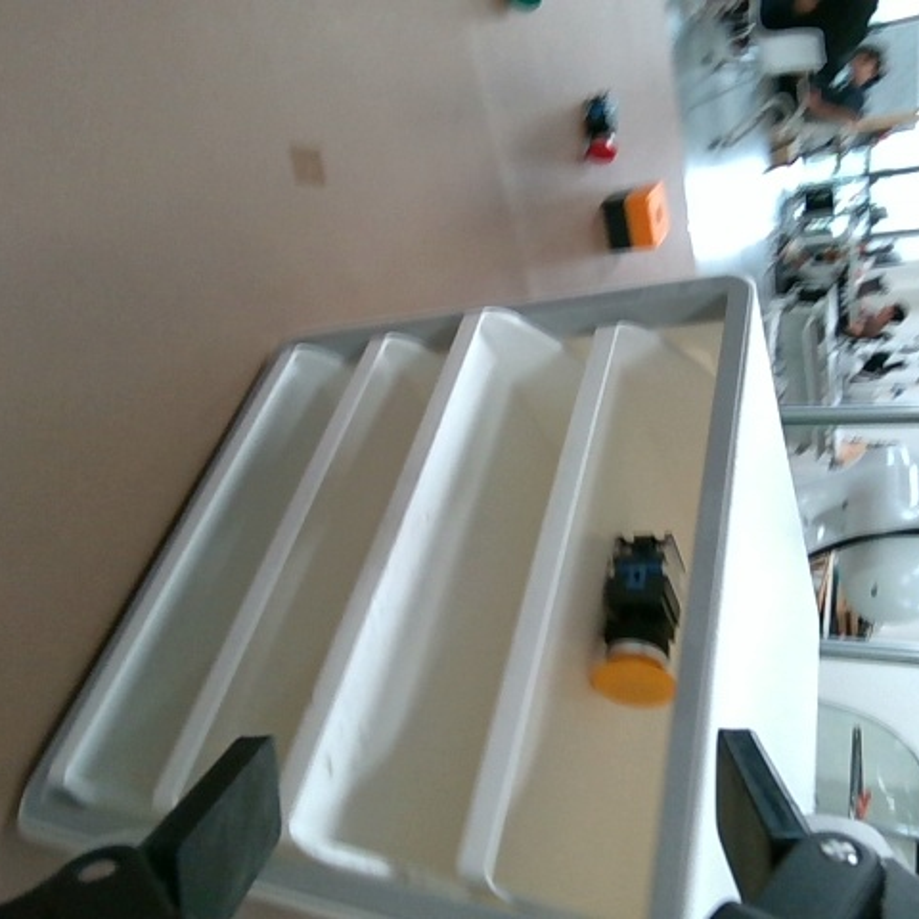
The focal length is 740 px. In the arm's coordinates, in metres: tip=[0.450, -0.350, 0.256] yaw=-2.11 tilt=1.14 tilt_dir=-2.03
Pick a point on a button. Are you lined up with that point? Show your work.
Button: at (636, 619)
Where the gripper would land if lowered straight down: left of the image
Offset right in the image ≈ 0.161 m
Offset up in the image ≈ -0.005 m
Image right, in the arm's axes = (cos(yaw), sin(yaw)) = (cos(-2.11), sin(-2.11)) = (-0.513, -0.858)
Image up, in the arm's axes = (-sin(yaw), cos(yaw)) = (0.858, -0.513)
Move = offset right × image right + offset up × image up = 0.161 × (-0.513, -0.858) + (-0.005) × (0.858, -0.513) = (-0.087, -0.136) m
Goal = tip + move = (0.450, -0.350) + (-0.087, -0.136) = (0.363, -0.486) m
Distance to move = √((-0.087)² + (-0.136)²) = 0.161 m
Lined up (within 0.02 m)? 0.161 ≥ 0.02, so no
